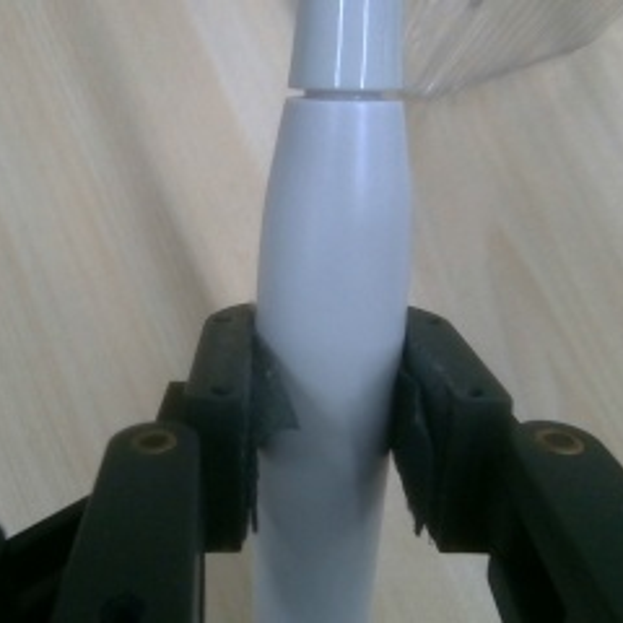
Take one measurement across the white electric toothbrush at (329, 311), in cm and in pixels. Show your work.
Actual size: about 2.3 cm
Edges: (257, 309), (402, 313)
Size in the image = sqrt((402 - 257)^2 + (313 - 309)^2) = 145 px
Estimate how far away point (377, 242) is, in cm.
8.2
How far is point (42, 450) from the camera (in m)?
0.17
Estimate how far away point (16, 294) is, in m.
0.17
